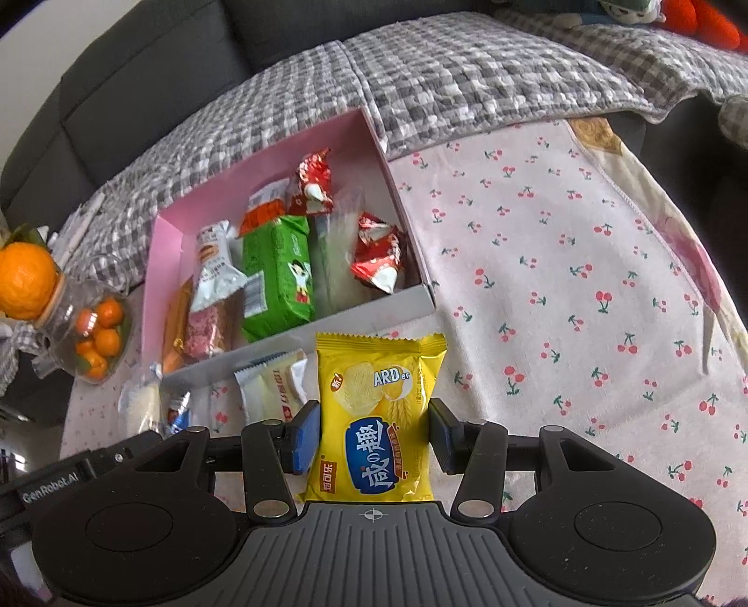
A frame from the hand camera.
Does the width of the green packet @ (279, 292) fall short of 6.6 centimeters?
yes

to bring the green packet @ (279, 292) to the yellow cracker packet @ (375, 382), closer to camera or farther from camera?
closer

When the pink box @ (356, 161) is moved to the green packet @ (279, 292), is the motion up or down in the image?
down

